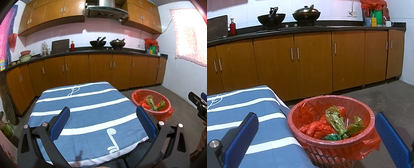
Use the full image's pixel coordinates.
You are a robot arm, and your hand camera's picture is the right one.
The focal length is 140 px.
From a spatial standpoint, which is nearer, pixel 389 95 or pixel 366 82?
pixel 389 95

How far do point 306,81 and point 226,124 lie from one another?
1.064 metres

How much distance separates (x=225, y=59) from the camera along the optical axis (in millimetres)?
1122

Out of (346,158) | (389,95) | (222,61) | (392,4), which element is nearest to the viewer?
(346,158)

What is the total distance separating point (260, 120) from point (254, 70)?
36.09 inches

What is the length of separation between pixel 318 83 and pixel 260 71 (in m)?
0.590

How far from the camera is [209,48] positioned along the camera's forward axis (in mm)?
1042

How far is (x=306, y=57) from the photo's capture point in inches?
52.47

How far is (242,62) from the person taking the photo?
1184 millimetres

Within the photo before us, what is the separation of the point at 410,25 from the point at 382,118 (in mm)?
1998

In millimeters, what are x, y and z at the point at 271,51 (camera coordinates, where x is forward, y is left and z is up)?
(1223, 358, 291)

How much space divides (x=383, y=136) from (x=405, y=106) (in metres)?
1.455

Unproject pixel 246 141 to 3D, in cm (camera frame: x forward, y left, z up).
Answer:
(9.7, 5.0, -4.5)

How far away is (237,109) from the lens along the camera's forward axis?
489 millimetres

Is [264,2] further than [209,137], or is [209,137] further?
[264,2]

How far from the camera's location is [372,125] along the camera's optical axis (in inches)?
14.32

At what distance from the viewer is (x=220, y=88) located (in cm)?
119.2

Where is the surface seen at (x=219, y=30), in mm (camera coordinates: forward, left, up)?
(1420, 1144, 640)

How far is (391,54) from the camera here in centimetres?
159.3

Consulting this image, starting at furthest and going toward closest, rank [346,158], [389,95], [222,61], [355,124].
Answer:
[389,95], [222,61], [355,124], [346,158]

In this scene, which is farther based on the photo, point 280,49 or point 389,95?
point 389,95

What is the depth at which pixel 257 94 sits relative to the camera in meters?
0.605

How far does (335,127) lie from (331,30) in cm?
108.0
